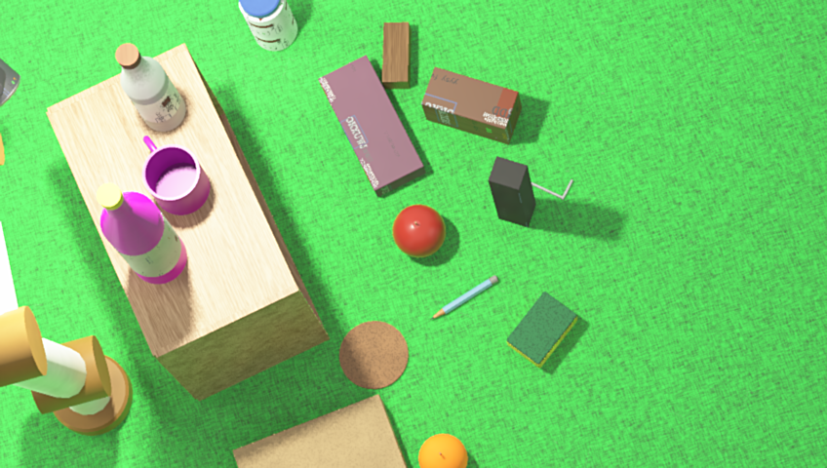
I'd like the distance from the camera to the box @ column 471, row 105. (Unit: meters) -> 3.54
Is the block @ column 396, row 56 in excess of 8 m from the lens? -> No
Which has the larger distance to the camera, the bottle @ column 140, row 234 or pixel column 391, row 54? -> pixel column 391, row 54
Length of the straight line joining pixel column 464, row 357 and the box @ column 471, row 105 (meters)? -> 0.36
Quick one: depth of pixel column 177, row 236 (meters)? -> 3.26
